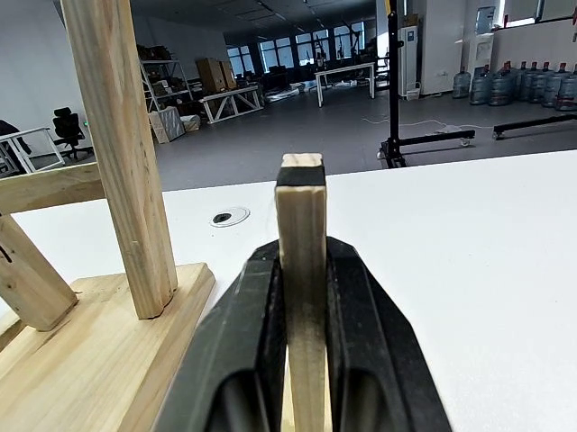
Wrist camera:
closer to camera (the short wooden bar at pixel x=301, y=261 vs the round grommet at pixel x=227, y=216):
short wooden bar
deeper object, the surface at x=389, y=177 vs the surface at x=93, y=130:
surface at x=389, y=177
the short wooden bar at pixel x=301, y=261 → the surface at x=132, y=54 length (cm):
17
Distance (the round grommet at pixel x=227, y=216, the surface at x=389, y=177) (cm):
26
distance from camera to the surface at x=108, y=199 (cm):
18
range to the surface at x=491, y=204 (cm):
32
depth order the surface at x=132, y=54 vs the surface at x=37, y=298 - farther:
surface at x=37, y=298
